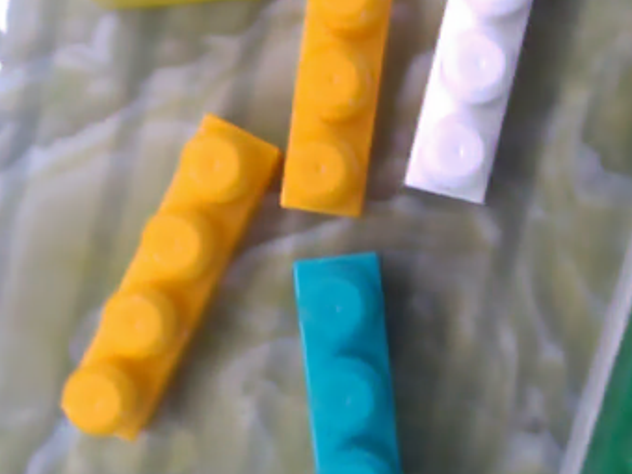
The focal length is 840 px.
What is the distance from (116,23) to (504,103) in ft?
0.517

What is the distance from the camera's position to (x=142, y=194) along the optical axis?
0.348 meters

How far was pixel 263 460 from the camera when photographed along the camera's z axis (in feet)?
1.134

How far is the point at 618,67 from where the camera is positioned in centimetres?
33.1

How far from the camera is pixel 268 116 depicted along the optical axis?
34.3cm

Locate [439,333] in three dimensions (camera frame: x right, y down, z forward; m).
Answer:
(0.050, 0.039, 0.339)

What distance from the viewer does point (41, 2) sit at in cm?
34.9

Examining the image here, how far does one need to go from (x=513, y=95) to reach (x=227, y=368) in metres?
0.161

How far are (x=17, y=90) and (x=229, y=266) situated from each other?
0.360 feet

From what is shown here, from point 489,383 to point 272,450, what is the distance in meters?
0.093

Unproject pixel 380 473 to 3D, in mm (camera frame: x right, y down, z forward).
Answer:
(22, 81, 285)

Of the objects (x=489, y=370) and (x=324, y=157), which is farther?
(x=489, y=370)

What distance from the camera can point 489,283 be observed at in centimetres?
33.7

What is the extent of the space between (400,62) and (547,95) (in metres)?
0.061

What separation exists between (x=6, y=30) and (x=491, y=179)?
203 millimetres

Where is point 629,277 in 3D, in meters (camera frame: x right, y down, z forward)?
(0.123, 0.016, 0.321)

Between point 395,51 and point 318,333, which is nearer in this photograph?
point 318,333

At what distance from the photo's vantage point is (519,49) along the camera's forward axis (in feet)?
1.096

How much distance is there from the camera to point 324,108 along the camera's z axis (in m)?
0.305

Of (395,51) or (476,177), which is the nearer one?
(476,177)

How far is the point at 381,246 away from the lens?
340 mm
